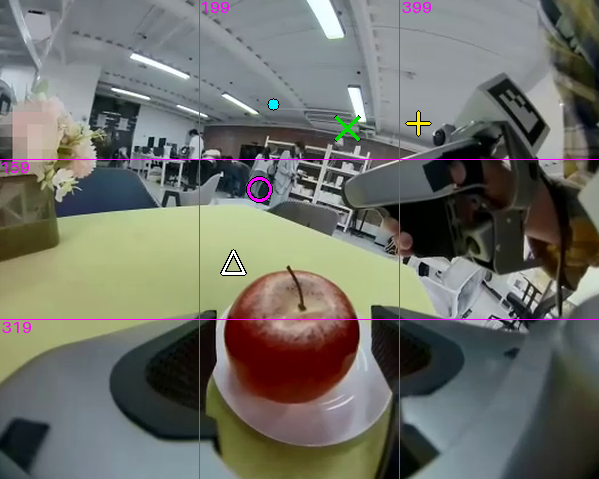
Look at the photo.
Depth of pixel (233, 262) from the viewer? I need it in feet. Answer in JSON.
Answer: {"answer_ft": 0.8}
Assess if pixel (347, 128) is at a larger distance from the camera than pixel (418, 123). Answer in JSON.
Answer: {"answer": true}
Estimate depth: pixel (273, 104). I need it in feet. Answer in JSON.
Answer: {"answer_ft": 12.9}
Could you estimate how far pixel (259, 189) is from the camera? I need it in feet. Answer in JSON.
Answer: {"answer_ft": 12.5}
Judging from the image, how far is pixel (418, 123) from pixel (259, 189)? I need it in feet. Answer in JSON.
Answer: {"answer_ft": 12.8}
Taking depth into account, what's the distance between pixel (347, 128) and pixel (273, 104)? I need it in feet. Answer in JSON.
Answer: {"answer_ft": 7.1}
